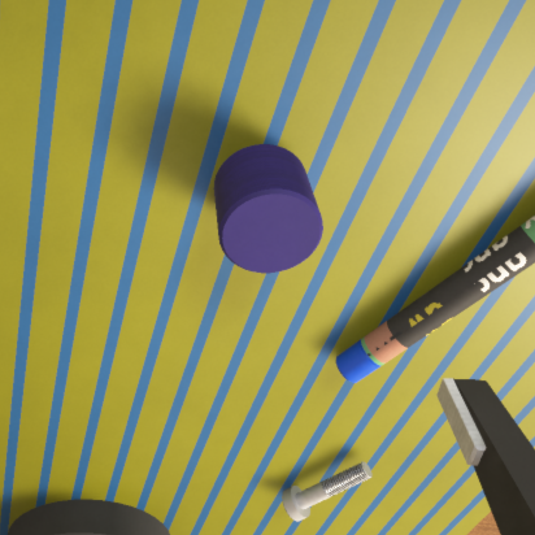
Operator: how much further forward from the jaw tips to the marker at <477, 278>
Robot: about 3.0in
Operator: How far left/right must the TCP travel to sit in line with the bolt at <322, 490>?
Robot: right: 2.5in
Operator: Is the cylinder at <266, 209> less than 1in from where the fingers end? (yes/no)
Robot: no
Operator: How far do I shift left or right to line up with the marker at <477, 278>?
Robot: right: 3.8in
Operator: Is the spot at pixel <105, 227> leftward or rightward of the gripper?
Robot: left
Operator: How far are the gripper fingertips from the spot at pixel <360, 11>?
Robot: about 4.2in
